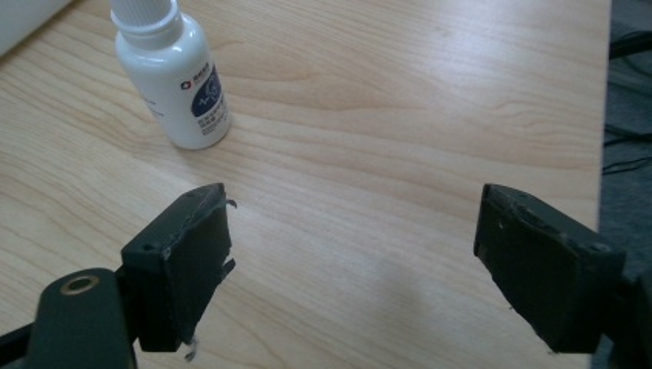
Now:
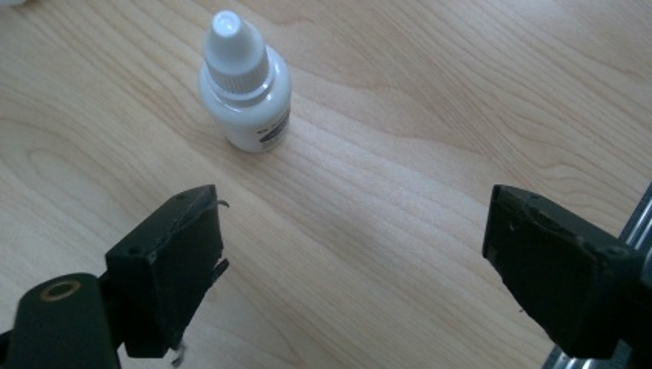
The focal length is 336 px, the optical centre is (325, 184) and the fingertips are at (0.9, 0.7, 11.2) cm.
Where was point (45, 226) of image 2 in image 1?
out of view
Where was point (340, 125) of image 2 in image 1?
[281, 111]
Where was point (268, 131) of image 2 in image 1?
[193, 89]
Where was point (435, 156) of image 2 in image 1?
[383, 118]
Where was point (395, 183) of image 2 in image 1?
[353, 150]
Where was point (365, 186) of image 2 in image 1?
[322, 159]
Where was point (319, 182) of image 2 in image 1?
[271, 164]
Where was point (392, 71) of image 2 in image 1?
[321, 62]
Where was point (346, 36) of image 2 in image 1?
[273, 46]
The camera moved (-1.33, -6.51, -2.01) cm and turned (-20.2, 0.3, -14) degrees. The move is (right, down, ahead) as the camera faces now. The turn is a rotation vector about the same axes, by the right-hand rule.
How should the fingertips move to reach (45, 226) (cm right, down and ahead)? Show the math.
Same point in image 1: out of view, so can't triangulate
Estimated depth ~ 14.2 cm
Right of the camera ~ -12.0 cm
Down from the camera ~ 1.8 cm
Offset = (right, down, depth) - fingertips = (-12.0, 1.8, 14.2) - (0.9, 0.7, 11.2) = (-12.9, 1.1, 3.0) cm
If I closed now, would that point be between the fingertips? no
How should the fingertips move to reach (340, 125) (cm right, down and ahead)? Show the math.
Same point in image 1: (281, 111)
Lens distortion: small
With the camera's turn undone = (281, 111) rotated by (20.2, -0.3, 14) degrees = (310, -39)
Disparity in y = -39 - 125 = -164 px
Pixels from centre = -39 - 184 = -223 px
Depth = (focal length * move down - pixels from centre * move ahead) / disparity = (336 * (-6.51) - (-223) * (-2.01)) / (-164) = (-2187.36 - 448.23) / (-164) = -2635.59 / (-164) = 16.1 cm
Right of the camera = (x - centre x) * depth / focal length = (340 - 325) * 16.1 / 336 = 0.7 cm
Down from the camera = (y - centre y) * depth / focal length = (125 - 184) * 16.1 / 336 = -2.8 cm
Offset = (right, down, depth) - fingertips = (0.7, -2.8, 16.1) - (0.9, 0.7, 11.2) = (-0.2, -3.5, 4.9) cm
If I closed now, would that point be between the fingertips? no
